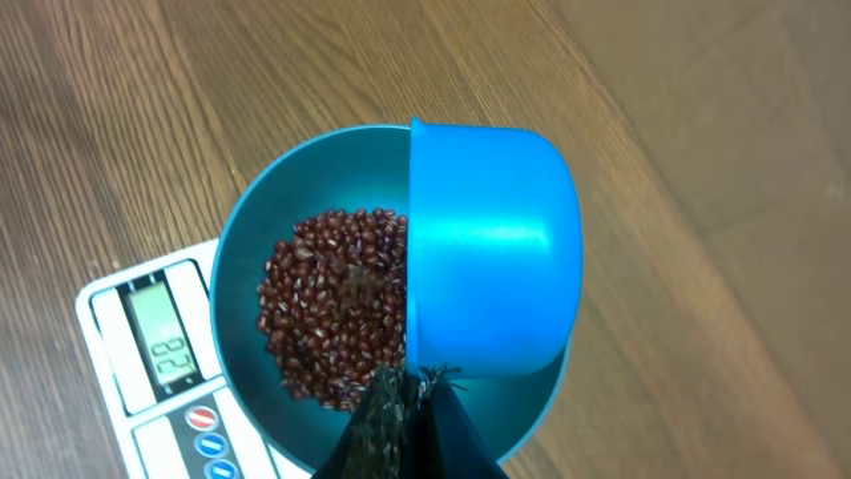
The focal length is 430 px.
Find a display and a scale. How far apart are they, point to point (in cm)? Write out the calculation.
Display: pixel (166, 345), depth ≈ 22.9 cm
Scale: pixel (188, 437), depth ≈ 21.8 cm
Gap in the image plane ≈ 4.7 cm
Depth gap = 22.9 - 21.8 = 1.1 cm
Distance = sqrt(gap in the image plane^2 + depth gap^2) = sqrt(4.7^2 + 1.1^2) = 4.8 cm
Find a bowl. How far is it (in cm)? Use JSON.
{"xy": [343, 170], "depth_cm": 23.3}
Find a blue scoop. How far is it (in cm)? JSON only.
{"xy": [495, 225], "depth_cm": 11.0}
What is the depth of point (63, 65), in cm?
27.5
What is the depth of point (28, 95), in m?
0.261
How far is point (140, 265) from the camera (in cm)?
23.6
